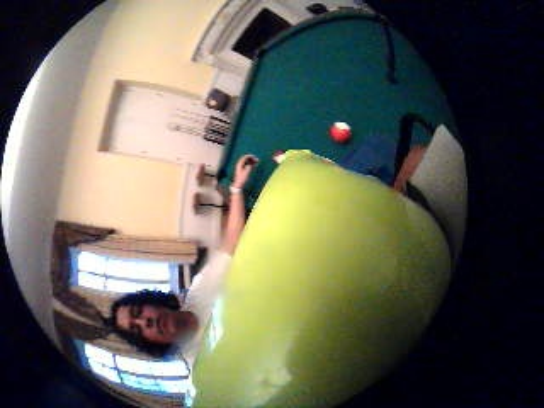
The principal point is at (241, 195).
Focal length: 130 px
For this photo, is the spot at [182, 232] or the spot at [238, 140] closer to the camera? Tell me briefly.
The spot at [238, 140] is nearer.
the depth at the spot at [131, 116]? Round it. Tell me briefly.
The spot at [131, 116] sits about 2.0 meters away.
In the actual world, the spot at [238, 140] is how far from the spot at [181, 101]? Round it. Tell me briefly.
Best guess: 2.5 meters.
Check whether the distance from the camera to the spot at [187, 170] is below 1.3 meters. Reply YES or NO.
NO.
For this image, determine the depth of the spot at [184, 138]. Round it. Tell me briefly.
About 2.6 meters from the camera.
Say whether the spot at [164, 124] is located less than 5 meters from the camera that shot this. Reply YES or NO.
YES.
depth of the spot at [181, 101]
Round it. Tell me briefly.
That's 2.3 meters.
